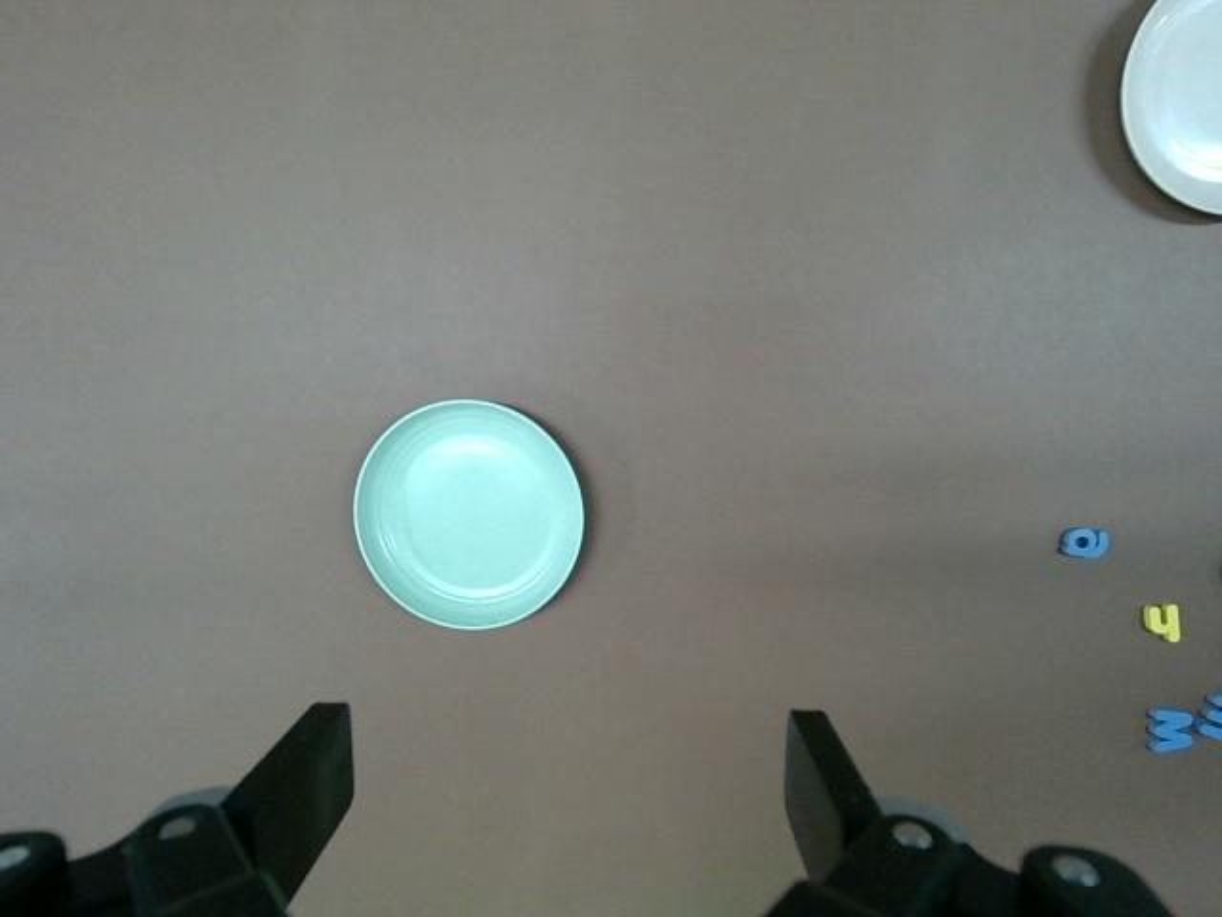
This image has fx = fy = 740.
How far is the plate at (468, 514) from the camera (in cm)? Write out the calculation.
Real size ~ 19.9 cm
Opposite edges: (468, 400), (468, 629)
Size in the image = 629 - 400 = 229 px
Depth = focal length * real size / size in the image = 740 * 19.9 / 229 = 64.3 cm
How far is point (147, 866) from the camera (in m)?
0.10
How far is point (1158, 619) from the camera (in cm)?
62.9
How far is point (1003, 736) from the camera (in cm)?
65.4
